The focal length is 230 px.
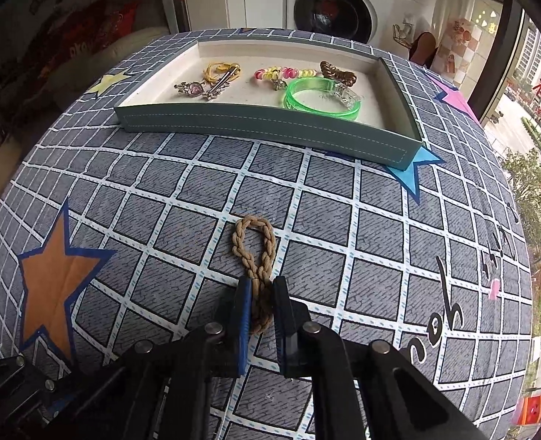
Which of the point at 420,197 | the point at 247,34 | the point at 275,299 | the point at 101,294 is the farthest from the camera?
the point at 247,34

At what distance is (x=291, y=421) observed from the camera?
8.9 cm

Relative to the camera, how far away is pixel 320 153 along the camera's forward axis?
182mm

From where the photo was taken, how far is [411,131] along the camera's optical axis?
16.3cm

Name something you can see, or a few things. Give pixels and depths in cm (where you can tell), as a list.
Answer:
- blue star (414, 170): 17.7 cm
- green bangle (320, 98)
- tan braided bracelet (255, 246)
- yellow cord (220, 71)
- pastel bead bracelet (285, 72)
- grey-green jewelry tray (266, 122): 16.8 cm

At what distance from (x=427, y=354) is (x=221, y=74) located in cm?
35.7

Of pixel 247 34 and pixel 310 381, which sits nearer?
pixel 310 381

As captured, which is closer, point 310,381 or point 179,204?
point 310,381

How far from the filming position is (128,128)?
0.648ft

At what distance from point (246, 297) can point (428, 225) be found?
0.15 metres

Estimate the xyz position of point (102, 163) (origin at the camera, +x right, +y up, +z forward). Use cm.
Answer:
(-16.9, 5.9, 17.9)

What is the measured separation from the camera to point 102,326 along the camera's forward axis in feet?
0.36

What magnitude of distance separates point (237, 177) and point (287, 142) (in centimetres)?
5.5

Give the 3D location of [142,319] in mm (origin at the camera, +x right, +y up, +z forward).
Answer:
(-79, -61, 116)

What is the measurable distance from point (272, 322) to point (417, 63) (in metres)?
1.35

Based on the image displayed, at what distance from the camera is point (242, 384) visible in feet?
0.33

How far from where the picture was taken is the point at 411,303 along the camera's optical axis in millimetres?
122

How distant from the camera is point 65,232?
14.3 cm
